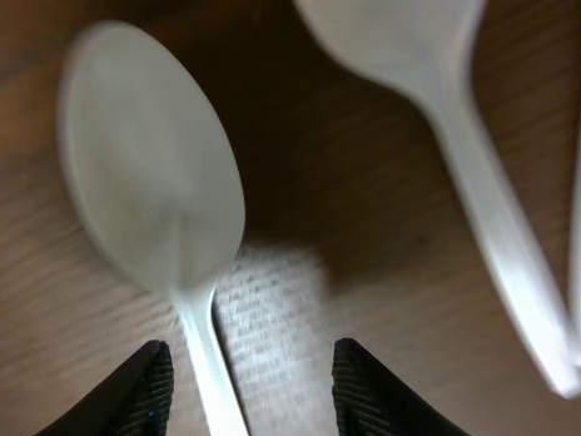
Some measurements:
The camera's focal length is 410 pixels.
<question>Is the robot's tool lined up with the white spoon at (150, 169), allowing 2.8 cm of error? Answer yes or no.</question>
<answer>No</answer>
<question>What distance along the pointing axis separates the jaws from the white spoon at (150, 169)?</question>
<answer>1.0 in</answer>
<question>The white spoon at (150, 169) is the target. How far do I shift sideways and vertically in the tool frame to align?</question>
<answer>0.9 in to the left, 1.6 in up</answer>
